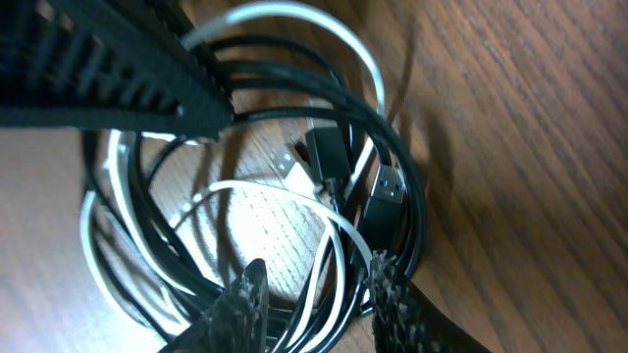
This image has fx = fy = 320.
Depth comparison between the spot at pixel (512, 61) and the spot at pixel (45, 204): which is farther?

the spot at pixel (45, 204)

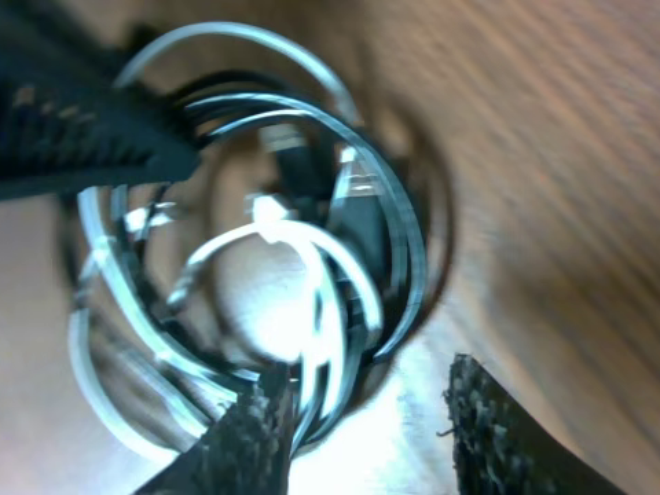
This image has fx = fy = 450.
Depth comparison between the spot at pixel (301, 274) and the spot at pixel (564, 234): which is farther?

the spot at pixel (301, 274)

